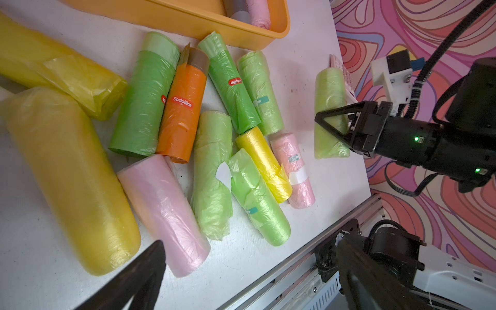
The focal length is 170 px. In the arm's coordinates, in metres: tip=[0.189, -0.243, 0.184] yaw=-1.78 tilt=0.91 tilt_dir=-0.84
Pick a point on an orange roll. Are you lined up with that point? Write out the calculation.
Orange roll: pixel (185, 103)
Going straight down, the gripper lands at: (180, 221)
Offset right in the picture ≈ -0.005 m, ignoring height (the point only appears right of the landing spot because of the viewpoint)
Offset up in the picture ≈ 0.133 m
Picture right, in the arm's axes = (cos(yaw), sin(yaw)) = (cos(-1.78), sin(-1.78)) = (-0.208, -0.978)
Picture up, in the arm's axes = (-sin(yaw), cos(yaw)) = (0.978, -0.208)
Move = offset right × picture right + offset up × picture up = -0.005 × (-0.208, -0.978) + 0.133 × (0.978, -0.208) = (0.131, -0.023) m
New position = tip + move = (0.189, -0.243) + (0.131, -0.023) = (0.320, -0.266) m
Distance to move = √(0.131² + (-0.023)²) = 0.133 m
Lined up (within 0.02 m)? 0.133 ≥ 0.02, so no
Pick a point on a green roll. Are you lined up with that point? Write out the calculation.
Green roll: pixel (233, 81)
Going straight down, the gripper lands at: (180, 221)
Offset right in the picture ≈ 0.064 m
Offset up in the picture ≈ 0.188 m
Picture right, in the arm's axes = (cos(yaw), sin(yaw)) = (cos(-1.78), sin(-1.78)) = (-0.208, -0.978)
Picture up, in the arm's axes = (-sin(yaw), cos(yaw)) = (0.978, -0.208)
Move = offset right × picture right + offset up × picture up = 0.064 × (-0.208, -0.978) + 0.188 × (0.978, -0.208) = (0.171, -0.102) m
New position = tip + move = (0.189, -0.243) + (0.171, -0.102) = (0.360, -0.345) m
Distance to move = √(0.171² + (-0.102)²) = 0.199 m
Lined up (within 0.02 m)? 0.199 ≥ 0.02, so no
